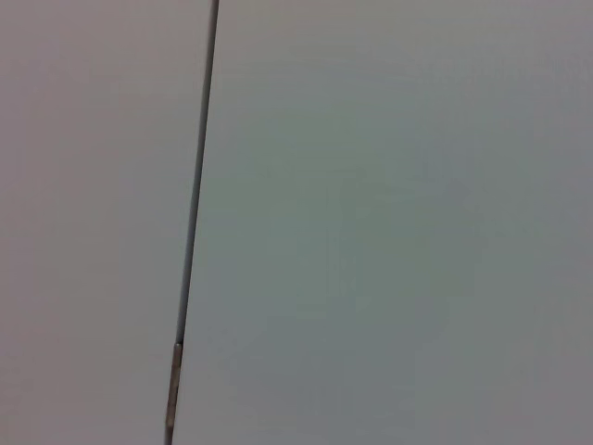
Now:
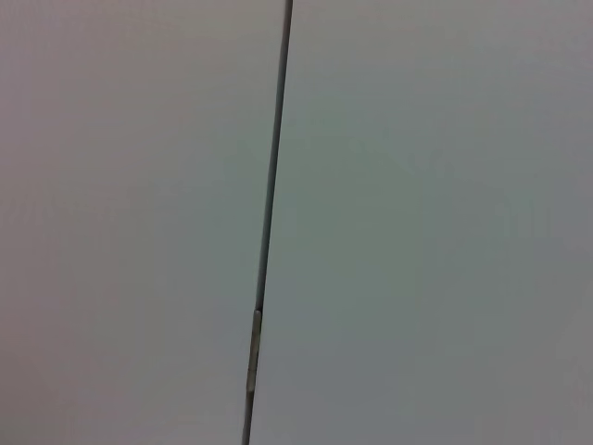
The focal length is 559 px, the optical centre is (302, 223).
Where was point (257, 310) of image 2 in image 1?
[177, 343]
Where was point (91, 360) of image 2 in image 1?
[6, 395]
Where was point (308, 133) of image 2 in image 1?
[230, 167]
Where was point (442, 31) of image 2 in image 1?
[356, 73]
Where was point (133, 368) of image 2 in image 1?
[50, 403]
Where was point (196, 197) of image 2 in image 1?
[118, 228]
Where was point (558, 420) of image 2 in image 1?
out of view
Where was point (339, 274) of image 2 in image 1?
[260, 306]
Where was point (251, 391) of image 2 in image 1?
[170, 426]
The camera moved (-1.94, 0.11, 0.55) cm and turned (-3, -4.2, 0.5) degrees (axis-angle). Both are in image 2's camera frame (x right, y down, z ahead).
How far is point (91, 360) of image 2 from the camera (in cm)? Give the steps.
Match in image 1: (6, 395)
Lens distortion: small
Without the rotation = (6, 395) rotated by (3, 4.2, -0.5) degrees = (62, 360)
Disparity in x = 62 − 91 = -29 px
Pixels from centre = 62 − 302 = -240 px
Depth = (focal length × move right − pixels from centre × move ahead) ÷ disparity = (559 × (-1.94) − (-240) × 0.55) ÷ (-29) = (-1084.46 − (-132)) ÷ (-29) = -952.46 ÷ (-29) = 32.8 cm
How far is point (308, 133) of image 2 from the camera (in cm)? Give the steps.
Match in image 1: (230, 167)
Lens distortion: small
Without the rotation = (230, 167) rotated by (3, 4.2, -0.5) degrees = (270, 138)
Disparity in x = 270 − 308 = -38 px
Pixels from centre = 270 − 302 = -32 px
Depth = (focal length × move right − pixels from centre × move ahead) ÷ disparity = (559 × (-1.94) − (-32) × 0.55) ÷ (-38) = (-1084.46 − (-17.6)) ÷ (-38) = -1066.86 ÷ (-38) = 28.1 cm
